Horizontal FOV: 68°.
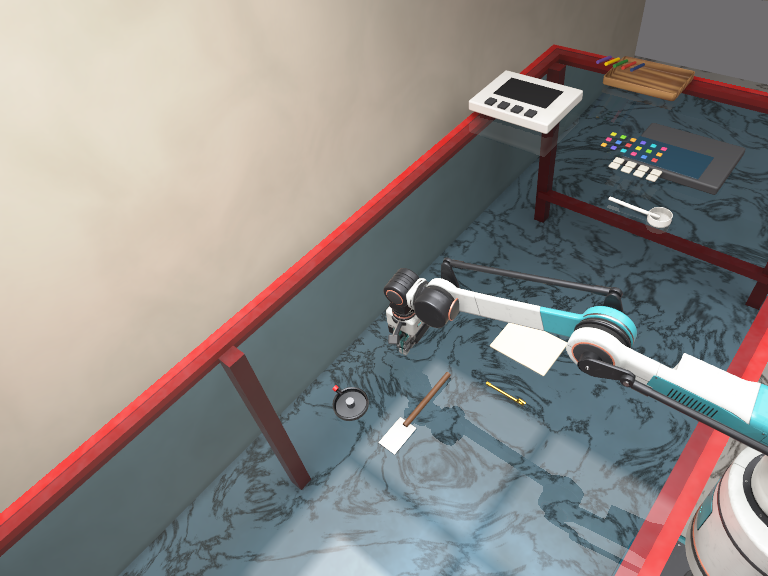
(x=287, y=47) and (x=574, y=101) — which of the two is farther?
(x=574, y=101)

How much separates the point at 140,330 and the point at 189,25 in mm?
925

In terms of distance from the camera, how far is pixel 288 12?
68.78 inches

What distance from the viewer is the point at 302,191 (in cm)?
213.0

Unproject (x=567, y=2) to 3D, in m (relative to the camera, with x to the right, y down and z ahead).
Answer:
(0.989, -1.539, 3.087)

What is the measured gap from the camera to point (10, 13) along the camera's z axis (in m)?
1.21

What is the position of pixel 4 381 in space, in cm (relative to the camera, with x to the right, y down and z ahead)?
(-102.8, 25.3, 155.1)

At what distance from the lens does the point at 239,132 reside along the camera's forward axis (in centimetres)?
179.7

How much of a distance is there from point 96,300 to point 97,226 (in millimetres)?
231

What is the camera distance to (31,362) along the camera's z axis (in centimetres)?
158.8

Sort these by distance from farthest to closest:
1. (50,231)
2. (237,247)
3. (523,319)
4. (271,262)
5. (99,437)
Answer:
1. (271,262)
2. (237,247)
3. (99,437)
4. (50,231)
5. (523,319)

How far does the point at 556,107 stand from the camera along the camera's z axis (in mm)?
2211

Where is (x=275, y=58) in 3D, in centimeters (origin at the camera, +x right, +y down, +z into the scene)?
(-33.8, -71.4, 178.2)

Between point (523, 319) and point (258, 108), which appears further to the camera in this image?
point (258, 108)

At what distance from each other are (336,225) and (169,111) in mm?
911

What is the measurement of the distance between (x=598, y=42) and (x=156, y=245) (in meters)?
3.13

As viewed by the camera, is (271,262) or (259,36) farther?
(271,262)

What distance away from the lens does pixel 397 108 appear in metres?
2.35

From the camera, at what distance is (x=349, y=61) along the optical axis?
2031mm

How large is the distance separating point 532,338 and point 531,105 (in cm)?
108.2

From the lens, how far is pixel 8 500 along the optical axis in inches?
67.74

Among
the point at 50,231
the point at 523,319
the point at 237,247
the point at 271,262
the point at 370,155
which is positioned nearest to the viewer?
the point at 523,319

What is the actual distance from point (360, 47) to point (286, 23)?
0.36m
